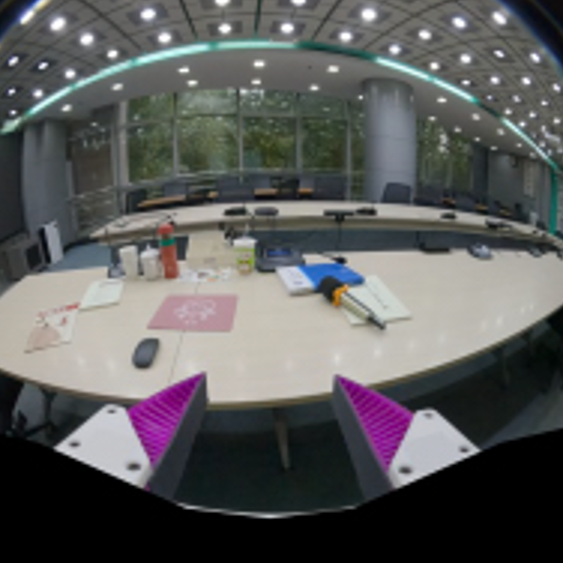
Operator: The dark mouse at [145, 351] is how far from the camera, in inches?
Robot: About 22.1 inches.
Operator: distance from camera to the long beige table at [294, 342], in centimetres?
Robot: The long beige table at [294, 342] sits about 65.9 centimetres away.
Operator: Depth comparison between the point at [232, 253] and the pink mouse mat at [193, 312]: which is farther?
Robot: The point at [232, 253] is the more distant one.
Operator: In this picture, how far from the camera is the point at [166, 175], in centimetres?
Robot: The depth is 488.2 centimetres.
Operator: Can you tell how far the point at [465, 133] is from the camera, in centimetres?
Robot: 539.2 centimetres or so.
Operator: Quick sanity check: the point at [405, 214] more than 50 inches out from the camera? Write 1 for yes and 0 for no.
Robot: 1
